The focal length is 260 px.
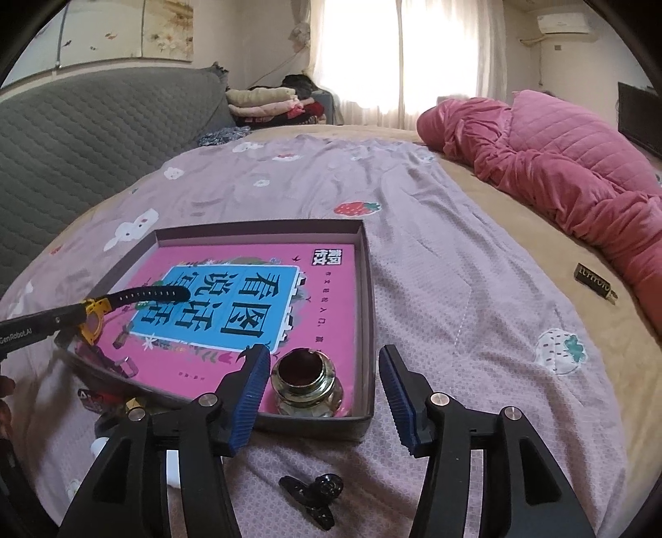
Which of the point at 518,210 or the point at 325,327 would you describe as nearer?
the point at 325,327

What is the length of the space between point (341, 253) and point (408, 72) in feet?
9.093

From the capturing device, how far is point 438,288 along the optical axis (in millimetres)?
245

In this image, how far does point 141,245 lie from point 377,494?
1.272 ft

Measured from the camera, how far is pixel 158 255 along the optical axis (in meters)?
0.311

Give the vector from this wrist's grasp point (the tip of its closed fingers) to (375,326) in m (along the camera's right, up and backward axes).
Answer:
(0.030, 0.009, -0.033)

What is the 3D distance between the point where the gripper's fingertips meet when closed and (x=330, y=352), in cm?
5.6

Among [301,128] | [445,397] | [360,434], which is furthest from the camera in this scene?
[301,128]

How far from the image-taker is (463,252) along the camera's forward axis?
292 mm

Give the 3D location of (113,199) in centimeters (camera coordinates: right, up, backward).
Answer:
(-70.7, 28.0, -59.4)

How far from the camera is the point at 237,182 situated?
53.0cm

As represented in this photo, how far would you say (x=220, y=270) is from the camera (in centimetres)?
27.3

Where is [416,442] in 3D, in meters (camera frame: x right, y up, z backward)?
(0.027, -0.047, -0.062)

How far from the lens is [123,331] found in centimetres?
19.9

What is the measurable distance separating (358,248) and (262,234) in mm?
121

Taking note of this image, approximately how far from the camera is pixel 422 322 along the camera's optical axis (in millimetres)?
207

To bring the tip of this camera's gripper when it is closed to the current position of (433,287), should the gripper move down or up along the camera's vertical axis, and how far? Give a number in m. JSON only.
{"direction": "up", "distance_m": 0.033}

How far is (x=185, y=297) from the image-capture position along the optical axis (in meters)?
0.229

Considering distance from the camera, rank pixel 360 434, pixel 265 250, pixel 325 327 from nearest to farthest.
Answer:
pixel 360 434 < pixel 325 327 < pixel 265 250

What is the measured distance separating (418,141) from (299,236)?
3.435ft

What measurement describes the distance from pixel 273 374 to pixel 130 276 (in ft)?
0.893

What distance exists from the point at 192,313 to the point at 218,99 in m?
1.790

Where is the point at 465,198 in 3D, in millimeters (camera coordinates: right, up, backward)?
(287, 177, -452)

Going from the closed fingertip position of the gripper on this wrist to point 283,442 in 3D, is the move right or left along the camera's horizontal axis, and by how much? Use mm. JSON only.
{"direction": "left", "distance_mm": 28}

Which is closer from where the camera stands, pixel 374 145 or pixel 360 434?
pixel 360 434

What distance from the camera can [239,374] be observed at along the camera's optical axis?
0.089m

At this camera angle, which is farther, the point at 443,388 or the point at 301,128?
the point at 301,128
